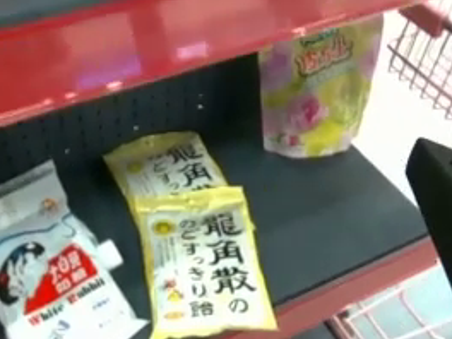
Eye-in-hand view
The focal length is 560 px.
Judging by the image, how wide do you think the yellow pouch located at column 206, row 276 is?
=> 122mm
